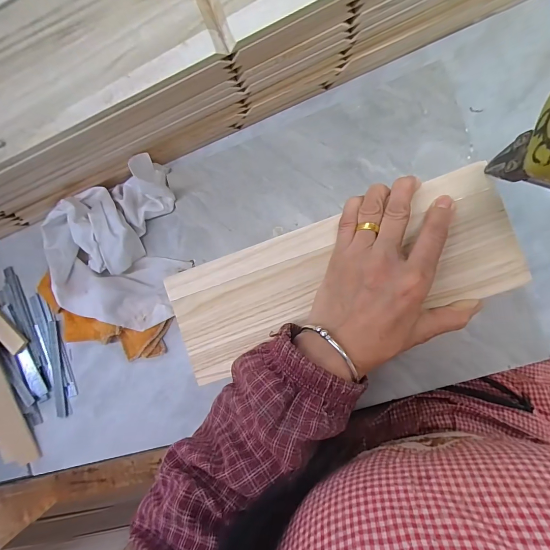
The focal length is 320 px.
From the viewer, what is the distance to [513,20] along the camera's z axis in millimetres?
300

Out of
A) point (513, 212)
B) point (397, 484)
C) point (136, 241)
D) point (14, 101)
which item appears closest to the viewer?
point (397, 484)

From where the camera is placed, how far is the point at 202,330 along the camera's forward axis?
0.281 m

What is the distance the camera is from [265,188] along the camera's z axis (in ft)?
1.088

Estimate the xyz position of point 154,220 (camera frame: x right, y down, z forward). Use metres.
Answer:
(-0.136, -0.061, 0.358)

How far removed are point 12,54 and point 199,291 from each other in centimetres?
23.4

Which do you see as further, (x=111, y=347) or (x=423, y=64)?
(x=111, y=347)

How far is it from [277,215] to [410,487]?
9.86 inches

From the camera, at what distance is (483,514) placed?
0.142 m

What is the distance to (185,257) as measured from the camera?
35.3 centimetres

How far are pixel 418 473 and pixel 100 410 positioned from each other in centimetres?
34.8

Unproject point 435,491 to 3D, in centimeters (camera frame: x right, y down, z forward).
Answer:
(8.0, 10.7, 15.6)

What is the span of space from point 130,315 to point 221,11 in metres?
0.282

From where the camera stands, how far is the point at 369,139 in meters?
0.314

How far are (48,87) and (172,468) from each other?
302mm

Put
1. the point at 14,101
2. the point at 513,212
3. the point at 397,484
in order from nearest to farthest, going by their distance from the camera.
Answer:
the point at 397,484
the point at 14,101
the point at 513,212

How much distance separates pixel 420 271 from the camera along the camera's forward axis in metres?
0.205

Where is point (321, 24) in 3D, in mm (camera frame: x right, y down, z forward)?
(36, -192, 241)

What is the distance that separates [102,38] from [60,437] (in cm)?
41.2

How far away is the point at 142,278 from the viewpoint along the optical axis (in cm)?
35.8

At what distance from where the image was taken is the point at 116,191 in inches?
13.80

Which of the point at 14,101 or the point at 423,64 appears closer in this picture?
the point at 14,101

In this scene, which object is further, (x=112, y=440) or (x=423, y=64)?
(x=112, y=440)
